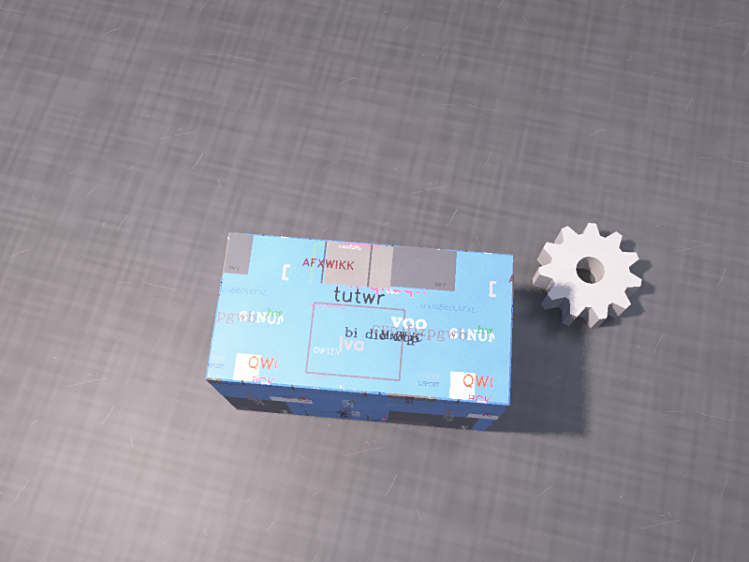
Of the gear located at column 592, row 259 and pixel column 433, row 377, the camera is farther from the gear located at column 592, row 259.
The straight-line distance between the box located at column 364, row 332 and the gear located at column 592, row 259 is 5.8 inches.
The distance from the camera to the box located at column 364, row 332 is 13.2 inches.
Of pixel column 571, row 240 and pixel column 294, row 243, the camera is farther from pixel column 571, row 240.
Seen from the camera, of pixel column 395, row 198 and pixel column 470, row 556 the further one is pixel column 395, row 198.
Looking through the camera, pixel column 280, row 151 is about 17.8 inches away.
